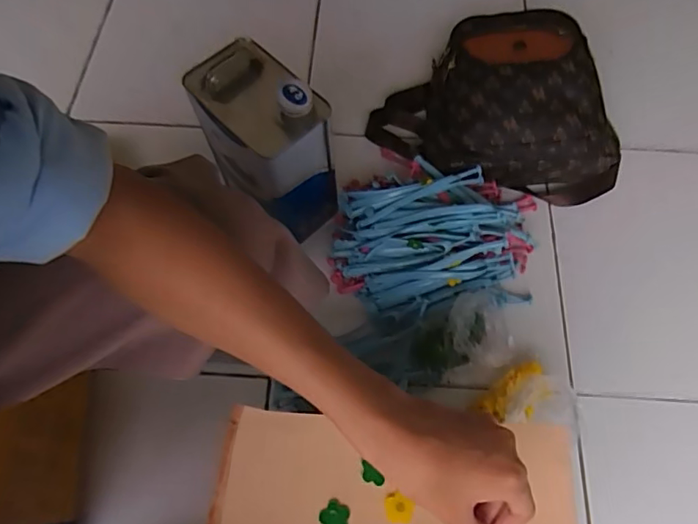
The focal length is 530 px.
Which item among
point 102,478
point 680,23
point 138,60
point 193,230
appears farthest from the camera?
point 138,60

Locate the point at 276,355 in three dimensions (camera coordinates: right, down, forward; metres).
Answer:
(-0.041, 0.052, 0.306)

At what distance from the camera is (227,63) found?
60.9cm

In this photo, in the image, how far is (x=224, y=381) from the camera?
28.40 inches

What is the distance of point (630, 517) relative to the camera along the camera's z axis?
670 millimetres

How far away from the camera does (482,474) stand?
313mm

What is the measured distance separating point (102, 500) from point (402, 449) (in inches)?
19.97

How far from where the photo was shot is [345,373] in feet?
1.015

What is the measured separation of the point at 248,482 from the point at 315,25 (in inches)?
35.83

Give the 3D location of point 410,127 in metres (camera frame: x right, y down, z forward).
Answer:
(0.100, -0.219, 0.833)

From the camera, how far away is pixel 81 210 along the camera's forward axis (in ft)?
0.830

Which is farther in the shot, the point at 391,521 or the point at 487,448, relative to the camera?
the point at 391,521

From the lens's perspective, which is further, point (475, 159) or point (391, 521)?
point (475, 159)

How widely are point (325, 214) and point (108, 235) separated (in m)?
0.503

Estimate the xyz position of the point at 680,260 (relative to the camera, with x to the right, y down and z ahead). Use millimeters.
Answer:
(483, -3, 757)

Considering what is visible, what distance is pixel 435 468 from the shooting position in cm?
31.1

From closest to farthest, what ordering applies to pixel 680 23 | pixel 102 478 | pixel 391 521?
1. pixel 391 521
2. pixel 102 478
3. pixel 680 23

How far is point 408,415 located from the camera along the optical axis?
315mm

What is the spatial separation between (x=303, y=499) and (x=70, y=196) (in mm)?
305

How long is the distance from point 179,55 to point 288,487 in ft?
3.231

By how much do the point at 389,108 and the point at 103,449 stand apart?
0.624m

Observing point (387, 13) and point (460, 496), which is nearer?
point (460, 496)

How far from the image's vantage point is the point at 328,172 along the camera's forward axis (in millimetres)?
681
